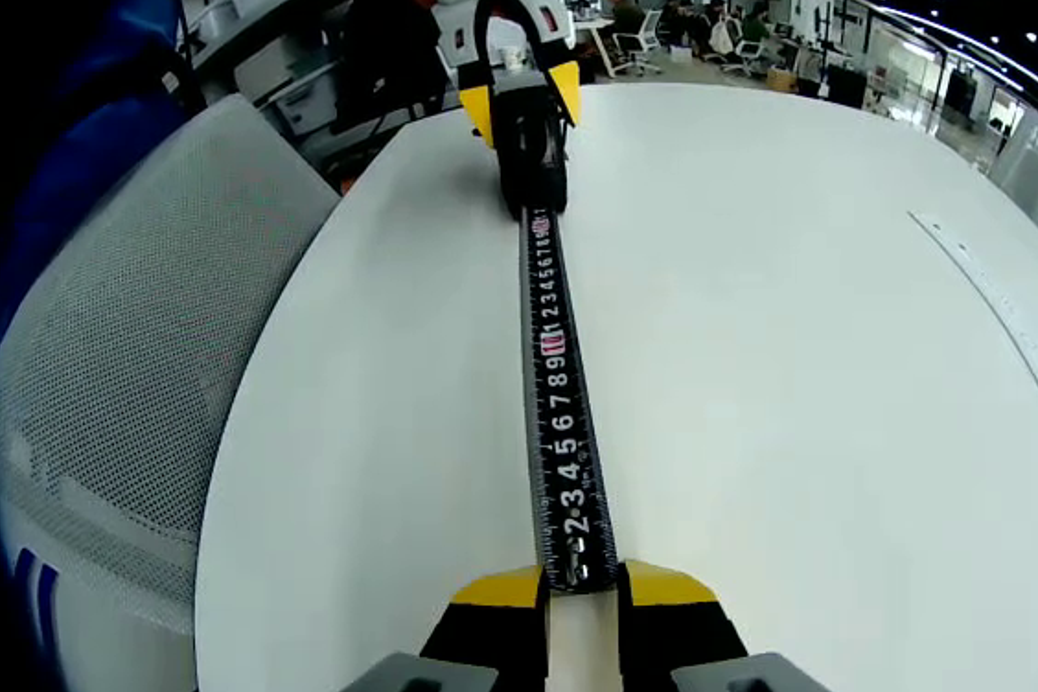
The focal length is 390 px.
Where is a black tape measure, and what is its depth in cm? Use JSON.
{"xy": [573, 529], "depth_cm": 11.9}
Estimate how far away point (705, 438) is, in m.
0.15
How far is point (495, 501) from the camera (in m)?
0.15
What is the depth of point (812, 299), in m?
0.19
